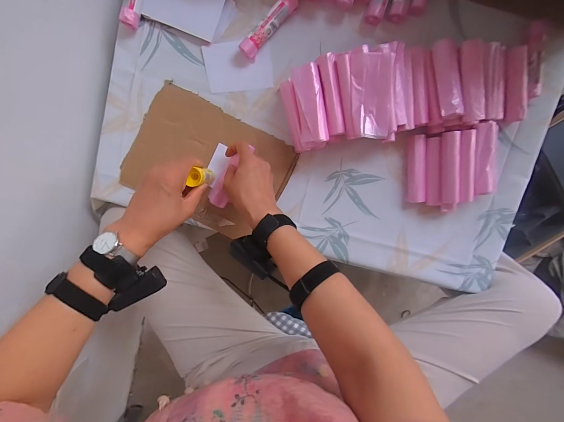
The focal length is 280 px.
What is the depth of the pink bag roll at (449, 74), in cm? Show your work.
Endpoints: (443, 39), (453, 118)
True size ≈ 12.7 cm
Size in pixels = √((453 - 443)² + (118 - 39)²) = 80 px
Depth = focal length × true size / size in pixels = 280 × 12.7 / 80 = 44.5 cm
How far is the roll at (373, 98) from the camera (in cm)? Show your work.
Endpoints: (373, 51), (374, 139)
True size ≈ 13.4 cm
Size in pixels = √((374 - 373)² + (139 - 51)²) = 88 px
Depth = focal length × true size / size in pixels = 280 × 13.4 / 88 = 42.6 cm
